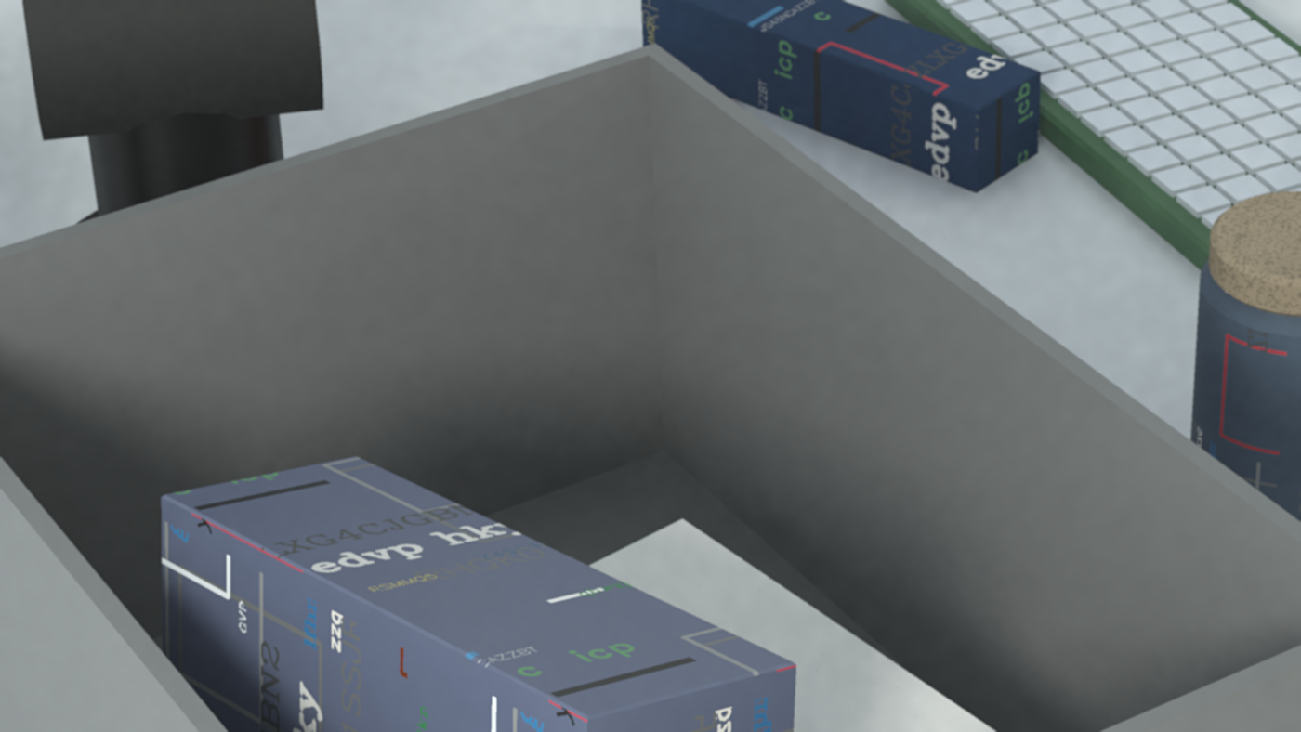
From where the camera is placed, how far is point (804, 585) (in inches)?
50.33

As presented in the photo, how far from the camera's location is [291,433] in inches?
49.43

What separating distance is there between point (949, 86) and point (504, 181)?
311 mm

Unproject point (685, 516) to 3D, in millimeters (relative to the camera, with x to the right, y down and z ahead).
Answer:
(13, 55, 1317)

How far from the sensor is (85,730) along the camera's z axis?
3.452ft

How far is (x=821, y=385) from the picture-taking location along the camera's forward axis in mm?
1227

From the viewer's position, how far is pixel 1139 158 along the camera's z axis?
149.7cm

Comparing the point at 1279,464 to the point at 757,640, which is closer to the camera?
the point at 757,640

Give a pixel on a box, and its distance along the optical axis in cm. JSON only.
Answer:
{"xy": [860, 81], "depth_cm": 152.7}

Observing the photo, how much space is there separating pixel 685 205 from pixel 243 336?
164 millimetres

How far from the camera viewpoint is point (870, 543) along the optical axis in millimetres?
1231

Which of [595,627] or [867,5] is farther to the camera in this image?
[867,5]

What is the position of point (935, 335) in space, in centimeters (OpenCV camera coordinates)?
(9.0, -1.0, 114.8)

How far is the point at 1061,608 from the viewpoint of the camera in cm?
113.2

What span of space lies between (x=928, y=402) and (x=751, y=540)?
15.6 centimetres

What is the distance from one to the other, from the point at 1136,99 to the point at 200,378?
49.2cm

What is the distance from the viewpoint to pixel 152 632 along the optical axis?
1.263 meters

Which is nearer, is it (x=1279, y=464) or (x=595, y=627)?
(x=595, y=627)
